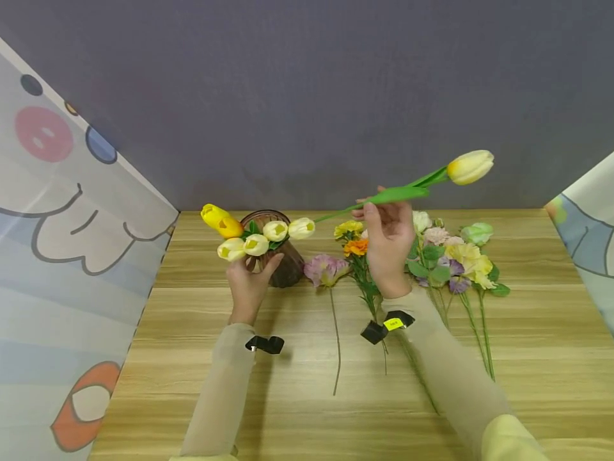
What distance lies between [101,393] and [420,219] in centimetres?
73.5

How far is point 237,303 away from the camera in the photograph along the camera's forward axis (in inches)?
20.20

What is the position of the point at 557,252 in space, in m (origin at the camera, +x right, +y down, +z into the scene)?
(0.612, 0.061, 0.641)

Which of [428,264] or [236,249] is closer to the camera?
[236,249]

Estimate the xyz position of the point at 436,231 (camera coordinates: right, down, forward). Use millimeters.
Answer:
(309, 4, 661)

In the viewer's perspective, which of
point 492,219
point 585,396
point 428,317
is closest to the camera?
point 428,317

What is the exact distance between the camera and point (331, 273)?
0.641 m

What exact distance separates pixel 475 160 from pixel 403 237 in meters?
0.132

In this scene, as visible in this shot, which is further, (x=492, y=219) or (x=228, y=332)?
(x=492, y=219)

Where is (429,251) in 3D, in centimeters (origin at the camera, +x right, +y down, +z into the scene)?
(27.6, 5.1, 62.1)

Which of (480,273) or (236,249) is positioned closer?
(236,249)

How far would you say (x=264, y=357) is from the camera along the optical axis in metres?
0.597

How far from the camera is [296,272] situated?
0.653m

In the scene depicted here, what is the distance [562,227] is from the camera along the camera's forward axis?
0.660 metres

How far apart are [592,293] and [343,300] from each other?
551mm

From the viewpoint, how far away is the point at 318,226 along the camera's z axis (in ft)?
2.463

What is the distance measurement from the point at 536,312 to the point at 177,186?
0.859 m

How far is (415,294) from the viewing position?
370 mm

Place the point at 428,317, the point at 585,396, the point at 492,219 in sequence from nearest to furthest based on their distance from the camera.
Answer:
the point at 428,317 → the point at 585,396 → the point at 492,219

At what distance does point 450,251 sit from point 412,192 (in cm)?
39.6

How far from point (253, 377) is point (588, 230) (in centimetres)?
80.5

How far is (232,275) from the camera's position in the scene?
1.716 feet

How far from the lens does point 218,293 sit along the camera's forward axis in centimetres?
71.3
